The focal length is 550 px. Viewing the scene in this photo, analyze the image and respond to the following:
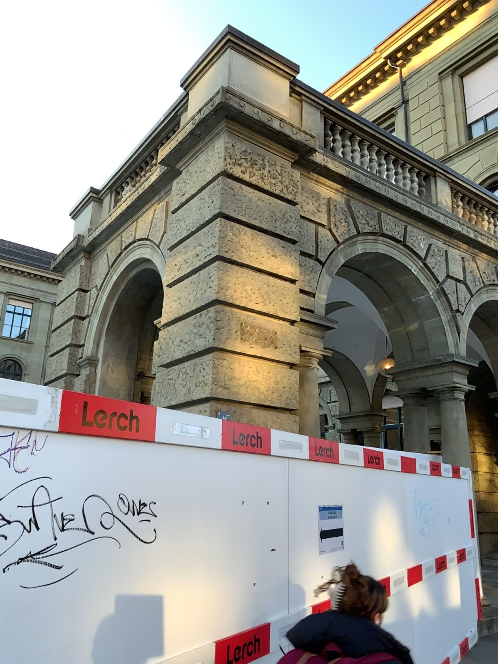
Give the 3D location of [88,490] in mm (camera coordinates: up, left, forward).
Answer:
(-605, 585, 2025)

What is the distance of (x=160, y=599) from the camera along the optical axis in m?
2.25

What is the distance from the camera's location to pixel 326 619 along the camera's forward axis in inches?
73.5

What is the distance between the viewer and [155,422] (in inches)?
93.7

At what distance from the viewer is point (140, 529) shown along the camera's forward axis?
220 centimetres

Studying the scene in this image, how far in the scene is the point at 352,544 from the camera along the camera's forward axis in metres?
4.14

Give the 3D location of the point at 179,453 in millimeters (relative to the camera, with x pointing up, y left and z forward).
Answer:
(-581, 311, 2490)

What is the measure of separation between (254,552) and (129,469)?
1.08 m

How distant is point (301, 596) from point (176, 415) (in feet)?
5.15

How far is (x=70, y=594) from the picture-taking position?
1884 mm

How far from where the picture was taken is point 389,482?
4.81 m

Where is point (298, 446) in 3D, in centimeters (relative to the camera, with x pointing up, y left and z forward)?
(-76, -32, 347)

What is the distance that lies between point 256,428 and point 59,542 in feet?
4.66

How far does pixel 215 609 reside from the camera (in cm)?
257

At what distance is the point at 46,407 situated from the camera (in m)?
1.88
